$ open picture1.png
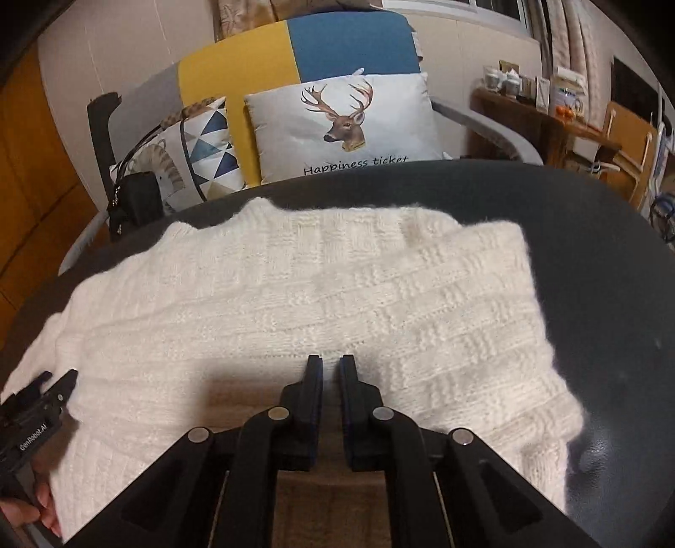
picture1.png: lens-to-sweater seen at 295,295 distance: 15.3 centimetres
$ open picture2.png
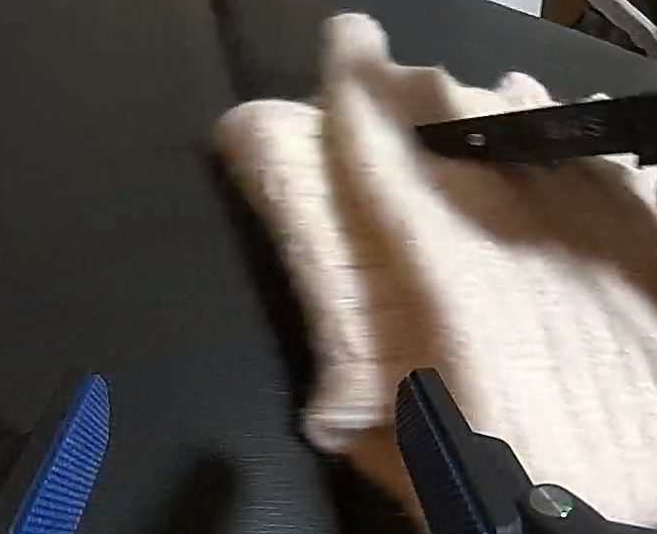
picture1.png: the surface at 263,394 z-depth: 11.6 centimetres
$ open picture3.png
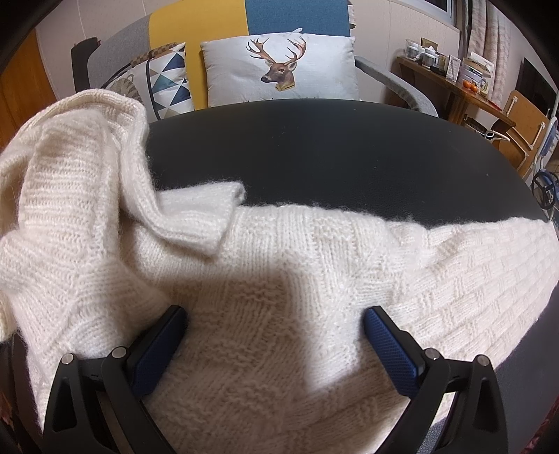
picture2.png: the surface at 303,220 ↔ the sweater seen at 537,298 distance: 8.4 centimetres
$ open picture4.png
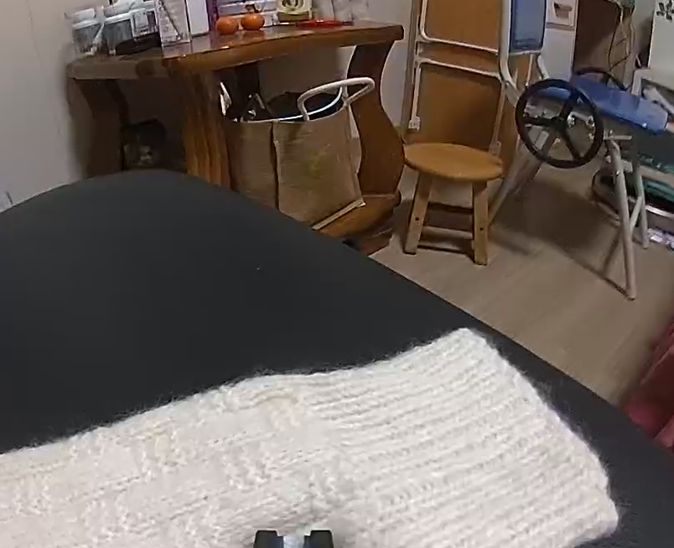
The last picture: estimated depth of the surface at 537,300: 117.7 centimetres
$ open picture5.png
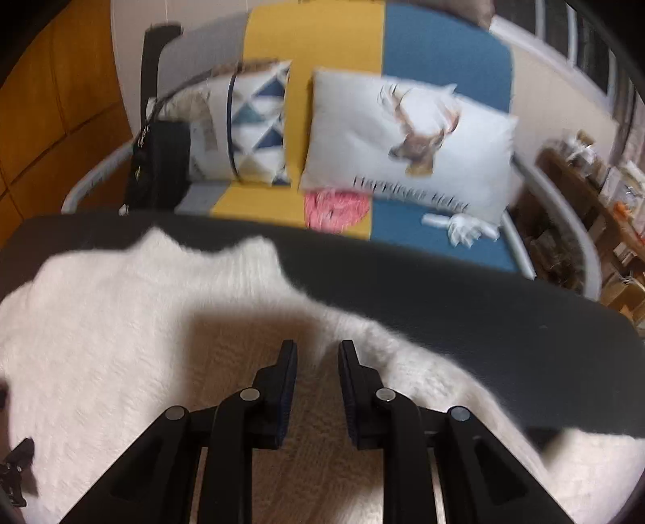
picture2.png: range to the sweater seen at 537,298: 19.8 centimetres
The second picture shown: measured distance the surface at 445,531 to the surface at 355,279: 11.0 centimetres
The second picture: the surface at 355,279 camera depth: 19.1 centimetres
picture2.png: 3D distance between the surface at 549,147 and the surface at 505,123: 2.3 centimetres
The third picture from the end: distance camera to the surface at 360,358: 8.9 centimetres
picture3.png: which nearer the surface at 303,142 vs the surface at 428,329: the surface at 428,329
